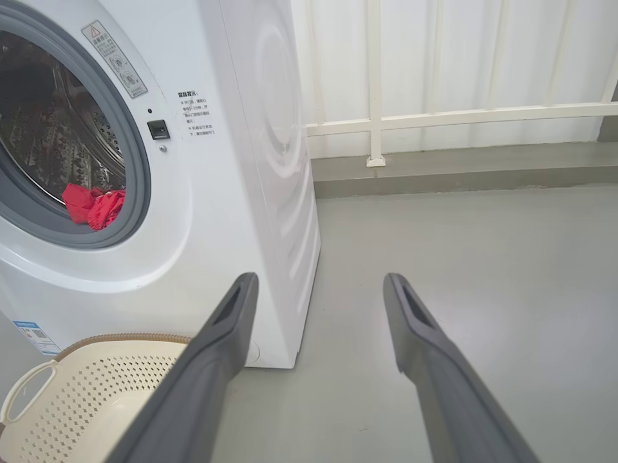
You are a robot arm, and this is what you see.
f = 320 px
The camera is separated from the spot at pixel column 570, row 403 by 45 cm.
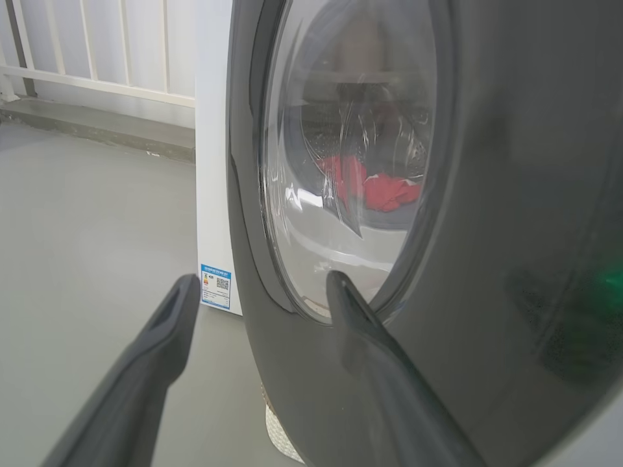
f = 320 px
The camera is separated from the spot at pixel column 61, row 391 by 42 cm.
